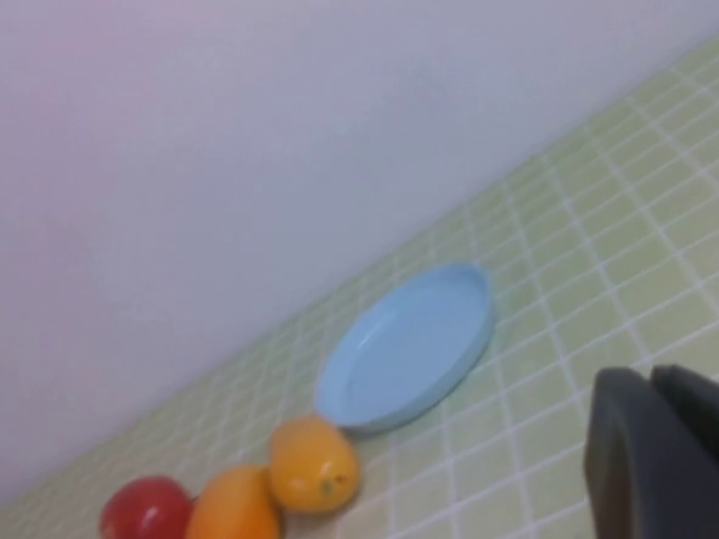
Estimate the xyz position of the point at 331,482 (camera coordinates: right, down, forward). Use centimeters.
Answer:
(-1.9, 14.2, 48.6)

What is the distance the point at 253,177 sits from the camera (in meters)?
0.797

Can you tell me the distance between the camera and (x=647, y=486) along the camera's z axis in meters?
0.081

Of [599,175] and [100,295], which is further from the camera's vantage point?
[100,295]

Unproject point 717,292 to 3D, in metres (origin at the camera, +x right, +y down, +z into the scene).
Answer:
(0.209, 0.014, 0.431)

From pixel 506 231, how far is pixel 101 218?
455 millimetres

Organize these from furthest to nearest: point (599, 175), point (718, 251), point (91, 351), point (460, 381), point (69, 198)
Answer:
point (91, 351), point (69, 198), point (599, 175), point (460, 381), point (718, 251)

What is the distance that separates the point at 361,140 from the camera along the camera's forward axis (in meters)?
0.766

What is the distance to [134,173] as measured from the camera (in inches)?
31.55

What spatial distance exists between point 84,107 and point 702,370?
63.8cm

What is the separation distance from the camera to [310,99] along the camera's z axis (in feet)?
2.456

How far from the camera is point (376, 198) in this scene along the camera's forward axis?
2.614ft

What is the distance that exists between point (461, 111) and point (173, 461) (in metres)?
0.470

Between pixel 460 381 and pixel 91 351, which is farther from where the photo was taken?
pixel 91 351

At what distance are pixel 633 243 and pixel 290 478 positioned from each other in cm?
29.3

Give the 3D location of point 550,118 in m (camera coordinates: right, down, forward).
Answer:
(0.193, -0.153, 0.746)

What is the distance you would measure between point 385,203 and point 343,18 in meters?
0.196

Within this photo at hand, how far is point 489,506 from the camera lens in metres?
0.418

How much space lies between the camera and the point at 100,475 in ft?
2.901

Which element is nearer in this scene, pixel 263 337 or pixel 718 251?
pixel 718 251

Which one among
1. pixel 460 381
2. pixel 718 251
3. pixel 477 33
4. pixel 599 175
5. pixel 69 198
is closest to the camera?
pixel 718 251

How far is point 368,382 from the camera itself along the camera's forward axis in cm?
61.5

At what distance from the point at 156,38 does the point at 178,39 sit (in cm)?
2.2
